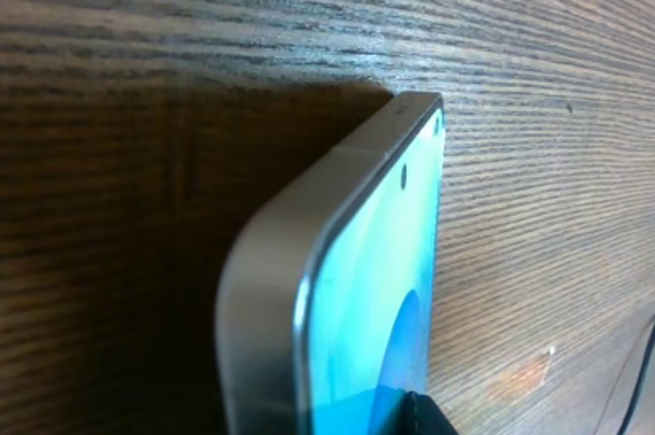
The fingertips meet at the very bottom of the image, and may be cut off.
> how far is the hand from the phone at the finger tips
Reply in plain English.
I'd put it at 5.1 cm.
